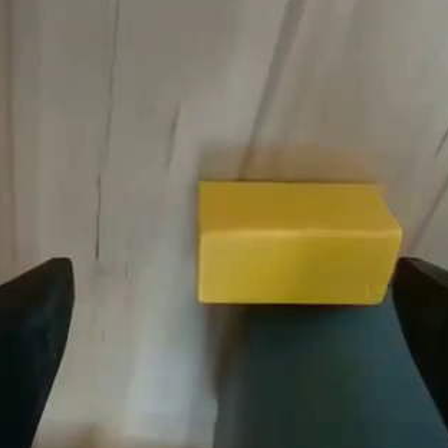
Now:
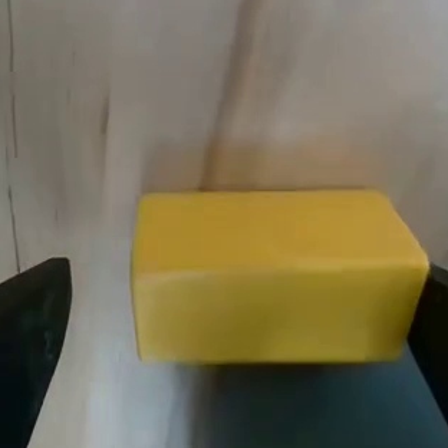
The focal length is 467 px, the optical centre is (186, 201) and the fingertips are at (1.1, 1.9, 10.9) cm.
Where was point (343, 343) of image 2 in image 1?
[340, 291]
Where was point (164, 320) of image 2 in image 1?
[218, 268]
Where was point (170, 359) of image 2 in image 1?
[219, 300]
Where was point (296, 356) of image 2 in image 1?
[308, 296]
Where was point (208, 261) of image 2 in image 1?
[251, 227]
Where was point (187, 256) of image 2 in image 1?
[236, 224]
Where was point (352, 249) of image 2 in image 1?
[349, 221]
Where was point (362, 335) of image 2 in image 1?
[354, 285]
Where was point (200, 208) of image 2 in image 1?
[241, 191]
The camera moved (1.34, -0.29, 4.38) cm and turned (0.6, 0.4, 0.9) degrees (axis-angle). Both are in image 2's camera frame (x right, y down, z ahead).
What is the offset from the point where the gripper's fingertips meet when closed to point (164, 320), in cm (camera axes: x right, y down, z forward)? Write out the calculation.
Same point in image 1: (218, 268)
Lens distortion: small
Without the rotation = (218, 268) rotated by (-0.6, -0.4, -0.9) degrees = (216, 272)
Shift in x = 216 − 164 = 52 px
Pixels from centre = 216 − 186 = 30 px
Depth = (focal length × move right − pixels from centre × move ahead) / shift = (467 × 1.34 − 30 × 4.38) / 52 = (625.78 − 131.4) / 52 = 494.38 / 52 = 9.5 cm
Right of the camera = (x − centre x) × depth / focal length = (164 − 186) × 9.5 / 467 = -0.4 cm
Down from the camera = (y − centre y) × depth / focal length = (320 − 201) × 9.5 / 467 = 2.4 cm
Offset = (right, down, depth) − fingertips = (-0.4, 2.4, 9.5) − (1.1, 1.9, 10.9) = (-1.5, 0.5, -1.4) cm
Would the fingertips close on that exact spot? yes
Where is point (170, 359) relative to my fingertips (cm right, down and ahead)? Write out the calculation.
Same point in image 1: (219, 300)
Lens distortion: small
Without the rotation = (219, 300) rotated by (-0.6, -0.4, -0.9) degrees = (217, 305)
Shift in y = 305 − 359 = -54 px
Pixels from centre = 305 − 201 = 104 px
Depth = (focal length × move down − pixels from centre × move ahead) / shift = (467 × (-0.29) − 104 × 4.38) / (-54) = (-135.43 − 455.52) / (-54) = -590.95 / (-54) = 10.9 cm
Right of the camera = (x − centre x) × depth / focal length = (170 − 186) × 10.9 / 467 = -0.4 cm
Down from the camera = (y − centre y) × depth / focal length = (359 − 201) × 10.9 / 467 = 3.7 cm
Offset = (right, down, depth) − fingertips = (-0.4, 3.7, 10.9) − (1.1, 1.9, 10.9) = (-1.5, 1.8, 0.0) cm
Would the fingertips close on that exact spot? maybe
